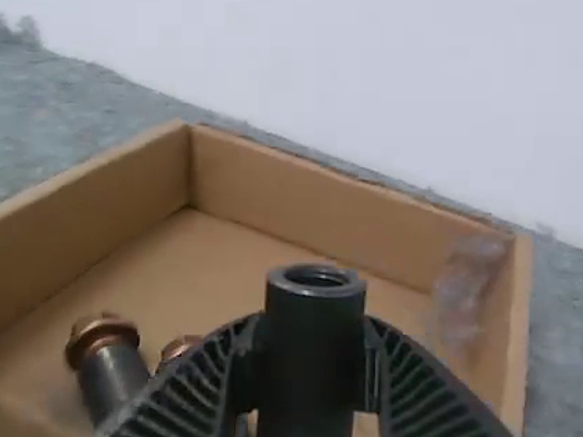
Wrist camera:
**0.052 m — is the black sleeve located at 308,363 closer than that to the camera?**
nope

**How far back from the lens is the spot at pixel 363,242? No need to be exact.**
0.26 m

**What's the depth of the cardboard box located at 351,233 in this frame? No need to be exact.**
0.26 m

